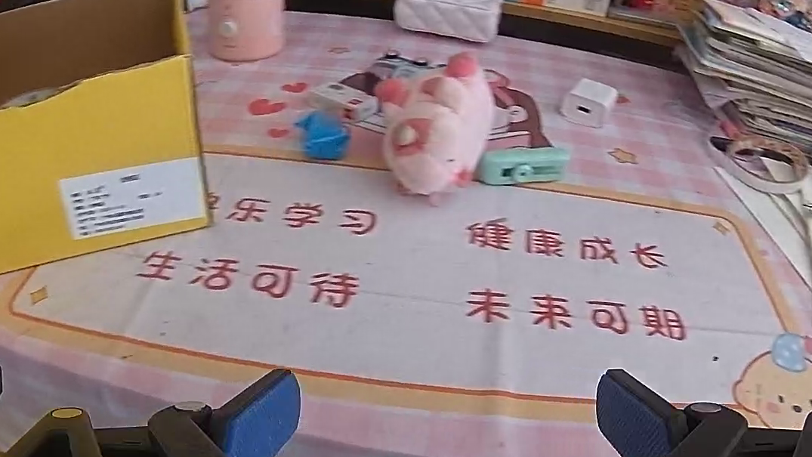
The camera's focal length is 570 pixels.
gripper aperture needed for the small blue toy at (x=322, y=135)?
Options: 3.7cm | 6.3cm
3.7cm
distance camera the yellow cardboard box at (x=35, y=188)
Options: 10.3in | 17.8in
10.3in
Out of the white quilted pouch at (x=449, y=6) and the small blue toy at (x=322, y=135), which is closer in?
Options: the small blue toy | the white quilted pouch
the small blue toy
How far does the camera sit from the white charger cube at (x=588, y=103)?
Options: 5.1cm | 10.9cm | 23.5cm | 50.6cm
50.6cm
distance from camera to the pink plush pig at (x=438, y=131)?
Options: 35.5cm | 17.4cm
35.5cm
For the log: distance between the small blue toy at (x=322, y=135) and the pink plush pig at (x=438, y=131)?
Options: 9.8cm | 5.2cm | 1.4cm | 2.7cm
9.8cm
